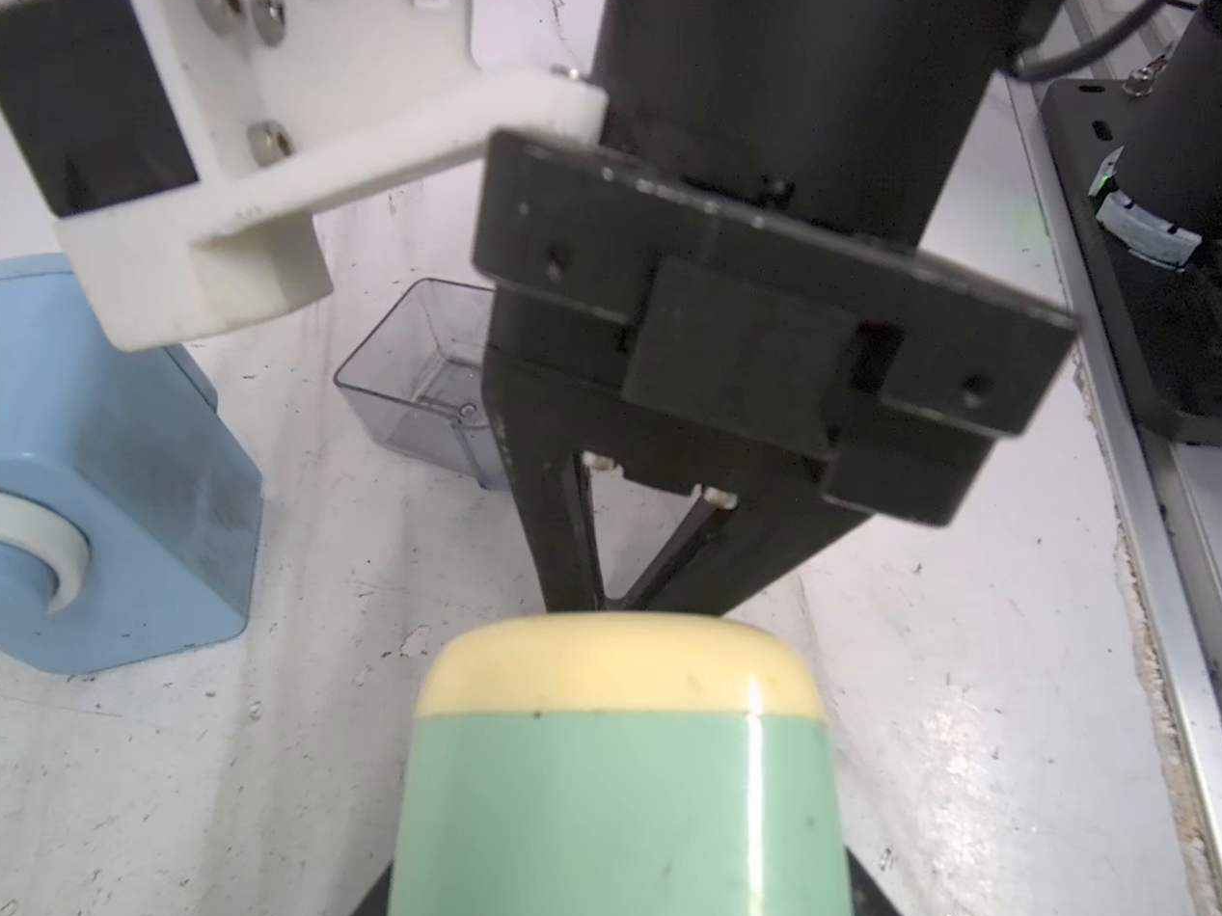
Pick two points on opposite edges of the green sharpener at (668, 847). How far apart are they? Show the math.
Real span ~ 5.0 cm
Opposite edges: (396, 847), (843, 847)
Span in pixels = 843 - 396 = 447 px
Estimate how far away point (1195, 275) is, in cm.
21.5
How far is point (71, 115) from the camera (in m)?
0.09
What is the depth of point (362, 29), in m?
0.09
